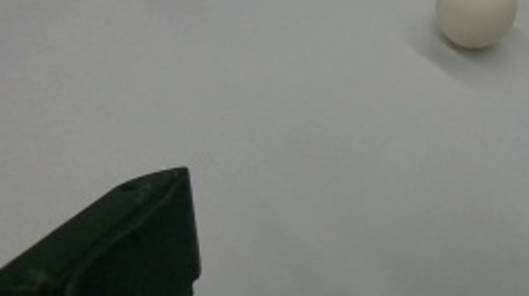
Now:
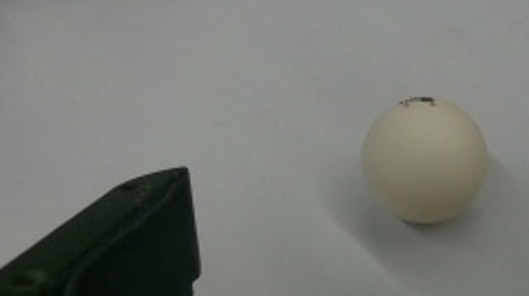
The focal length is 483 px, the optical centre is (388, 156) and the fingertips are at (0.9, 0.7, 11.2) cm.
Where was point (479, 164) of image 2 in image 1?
[511, 9]
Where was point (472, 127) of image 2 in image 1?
out of view
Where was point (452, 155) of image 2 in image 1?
out of view
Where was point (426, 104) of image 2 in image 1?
out of view
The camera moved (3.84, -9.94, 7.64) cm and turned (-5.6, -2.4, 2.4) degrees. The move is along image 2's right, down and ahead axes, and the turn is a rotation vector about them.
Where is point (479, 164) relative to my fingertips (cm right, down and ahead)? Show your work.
In image 1: (511, 9)
Lens distortion: small
With the camera's turn undone = (511, 9) rotated by (5.6, 2.4, -2.4) degrees = (530, -52)
Disparity in y = -52 − 164 = -216 px
Pixels from centre = -52 − 156 = -208 px
Depth = (focal length × move down − pixels from centre × move ahead) / disparity = (483 × (-9.94) − (-208) × 7.64) / (-216) = (-4801.02 − (-1589.12)) / (-216) = -3211.9 / (-216) = 14.9 cm
Right of the camera = (x − centre x) × depth / focal length = (479 − 388) × 14.9 / 483 = 2.8 cm
Down from the camera = (y − centre y) × depth / focal length = (164 − 156) × 14.9 / 483 = 0.2 cm
From the fingertips = (right, down, depth) − fingertips = (2.8, 0.2, 14.9) − (0.9, 0.7, 11.2) = (1.9, -0.5, 3.7) cm
If I closed now, would that point be between the fingertips? no
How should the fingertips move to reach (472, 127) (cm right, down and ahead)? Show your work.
In image 1: out of view, so can't triangulate
Depth by eye ≈ 14.7 cm
Right of the camera = (x − centre x) × depth / focal length = (472 − 388) × 14.7 / 483 = 2.6 cm
Down from the camera = (y − centre y) × depth / focal length = (127 − 156) × 14.7 / 483 = -0.9 cm
From the fingertips = (right, down, depth) − fingertips = (2.6, -0.9, 14.7) − (0.9, 0.7, 11.2) = (1.7, -1.6, 3.5) cm
If I closed now, would that point be between the fingertips? no
